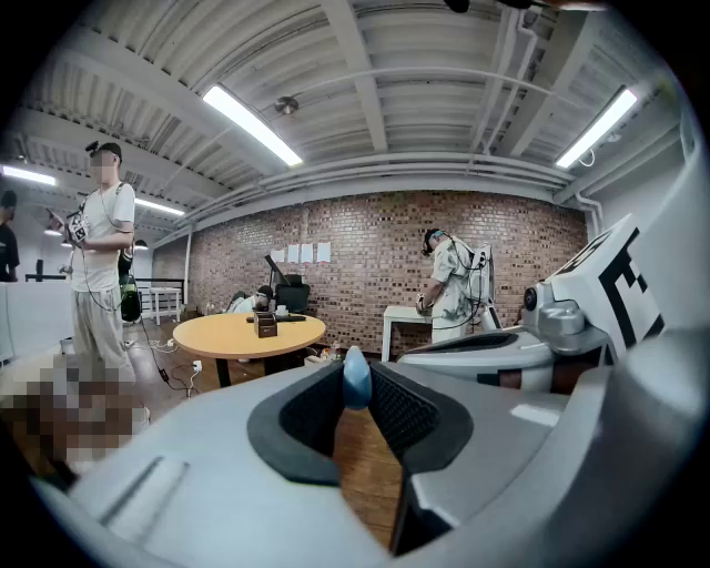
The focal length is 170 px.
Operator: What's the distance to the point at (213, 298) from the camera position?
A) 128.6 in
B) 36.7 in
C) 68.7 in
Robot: A) 128.6 in
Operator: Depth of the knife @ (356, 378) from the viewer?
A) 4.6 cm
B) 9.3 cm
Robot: B) 9.3 cm
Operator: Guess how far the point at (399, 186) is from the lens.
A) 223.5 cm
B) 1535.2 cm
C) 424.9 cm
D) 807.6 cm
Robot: A) 223.5 cm
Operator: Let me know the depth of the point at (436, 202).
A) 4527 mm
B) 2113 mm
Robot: B) 2113 mm
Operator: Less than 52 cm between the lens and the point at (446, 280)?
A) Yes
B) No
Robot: B) No
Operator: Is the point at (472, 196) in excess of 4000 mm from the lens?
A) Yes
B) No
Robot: B) No
